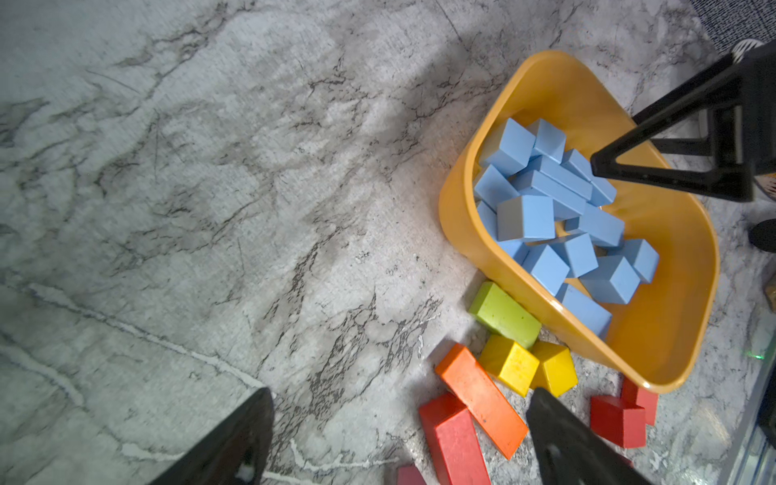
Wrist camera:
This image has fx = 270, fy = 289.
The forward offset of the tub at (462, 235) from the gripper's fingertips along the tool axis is 11 centimeters.
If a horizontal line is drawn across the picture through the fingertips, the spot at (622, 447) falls below it.
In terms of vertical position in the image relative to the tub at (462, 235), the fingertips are further down.
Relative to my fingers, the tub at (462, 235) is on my right.
